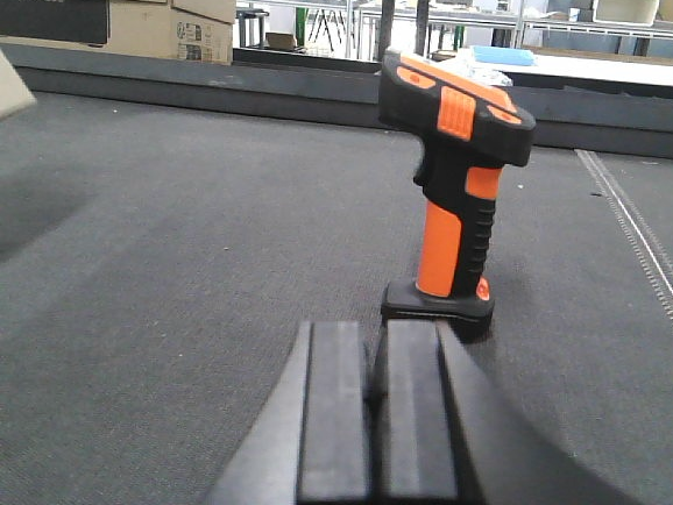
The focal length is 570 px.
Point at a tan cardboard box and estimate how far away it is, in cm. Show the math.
Location: (146, 28)
Edge pixels: (115, 52), (120, 1)
Size in pixels = √((120 − 115)² + (52 − 1)²) = 51 px
Actual size ≈ 8.4 cm
Distance = focal length × actual size / size in pixels = 570 × 8.4 / 51 = 93.9 cm
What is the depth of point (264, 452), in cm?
7.9
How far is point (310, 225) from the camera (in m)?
0.556
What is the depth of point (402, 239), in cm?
53.6
